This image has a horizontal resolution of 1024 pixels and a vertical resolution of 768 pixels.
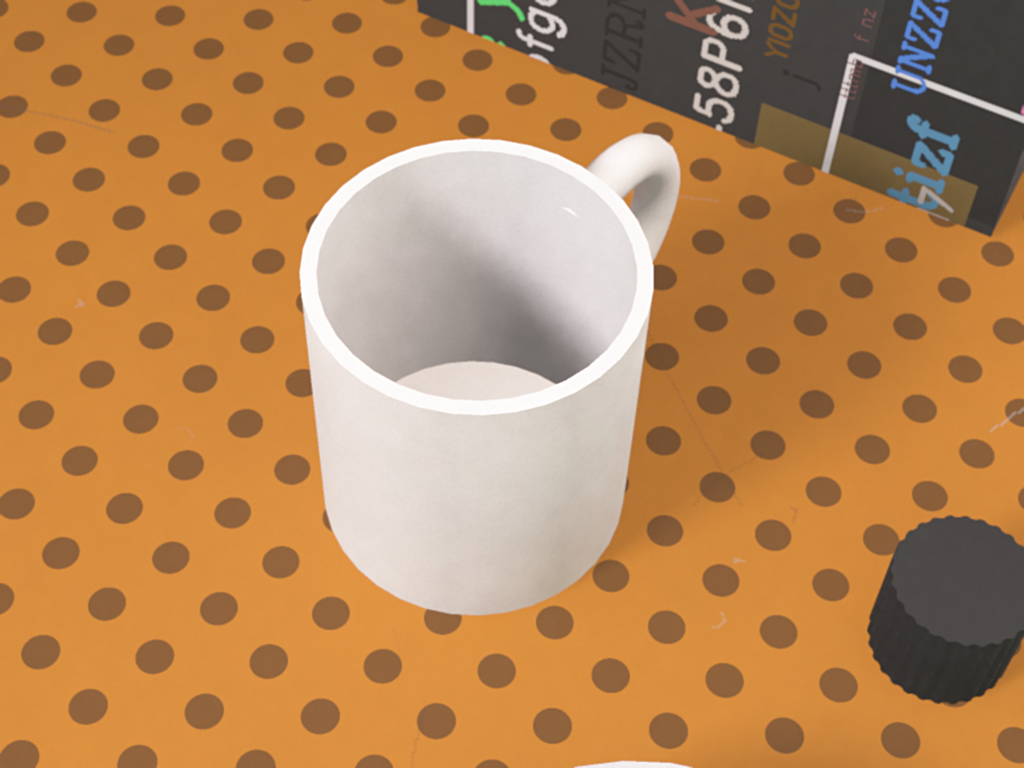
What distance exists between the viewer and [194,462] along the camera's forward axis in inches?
16.40

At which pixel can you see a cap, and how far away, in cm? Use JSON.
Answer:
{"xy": [949, 609], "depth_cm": 36.9}

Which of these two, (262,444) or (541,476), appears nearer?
(541,476)

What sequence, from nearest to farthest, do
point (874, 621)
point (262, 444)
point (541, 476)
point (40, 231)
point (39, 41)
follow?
point (541, 476) → point (874, 621) → point (262, 444) → point (40, 231) → point (39, 41)

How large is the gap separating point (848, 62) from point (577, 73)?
0.264 feet

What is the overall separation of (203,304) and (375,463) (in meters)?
0.104

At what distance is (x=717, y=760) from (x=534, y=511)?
0.216 feet

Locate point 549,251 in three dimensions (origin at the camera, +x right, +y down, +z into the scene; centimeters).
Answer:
(0.8, -2.8, 39.0)

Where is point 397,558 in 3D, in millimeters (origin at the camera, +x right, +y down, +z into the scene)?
(-24, 37, 383)

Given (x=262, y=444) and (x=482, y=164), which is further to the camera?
(x=262, y=444)

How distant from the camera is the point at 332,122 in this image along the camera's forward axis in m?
0.479

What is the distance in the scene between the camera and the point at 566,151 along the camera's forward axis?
47.5 cm

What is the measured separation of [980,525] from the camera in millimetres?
381

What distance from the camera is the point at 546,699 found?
0.384 m

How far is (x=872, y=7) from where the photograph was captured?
0.424 meters

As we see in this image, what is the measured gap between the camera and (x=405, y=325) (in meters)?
0.411

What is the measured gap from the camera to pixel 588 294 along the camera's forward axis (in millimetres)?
391
